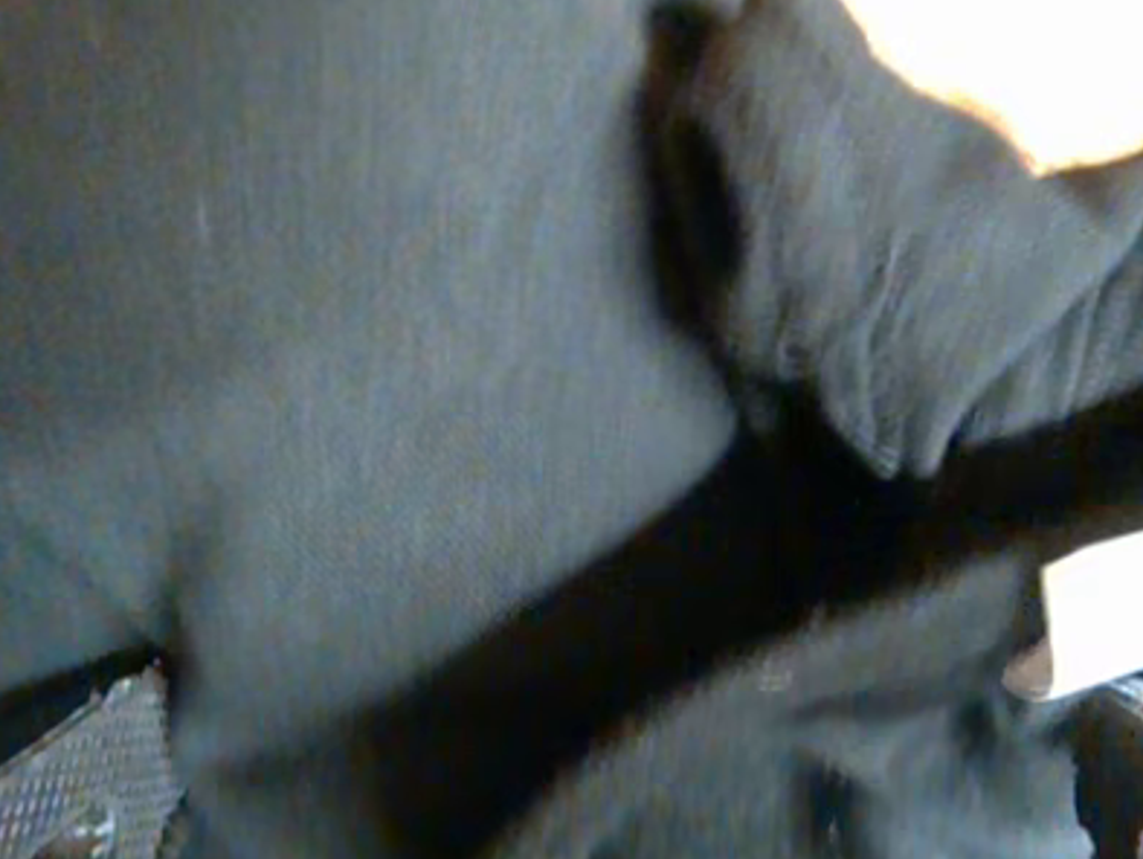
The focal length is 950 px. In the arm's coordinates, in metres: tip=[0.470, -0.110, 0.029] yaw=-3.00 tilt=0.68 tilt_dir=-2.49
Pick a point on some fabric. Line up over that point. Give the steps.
Fabric: at (213, 372)
Spot straight below the gripper: (469, 599)
Offset right in the image ~ -0.030 m
Offset up in the image ~ 0.032 m
Image right, in the arm's axes = (cos(yaw), sin(yaw)) = (cos(-3.00), sin(-3.00)) = (-0.990, -0.141)
Image up, in the arm's axes = (-sin(yaw), cos(yaw)) = (0.141, -0.990)
Move = offset right * image right + offset up * image up = -0.030 * (-0.990, -0.141) + 0.032 * (0.141, -0.990) = (0.034, -0.027) m
Goal = tip + move = (0.470, -0.110) + (0.034, -0.027) = (0.504, -0.137) m
Length of the move = sqrt(0.034**2 + (-0.027)**2) = 0.043 m
Lined up to begin with (within 0.02 m)? 0.043 >= 0.02, so no
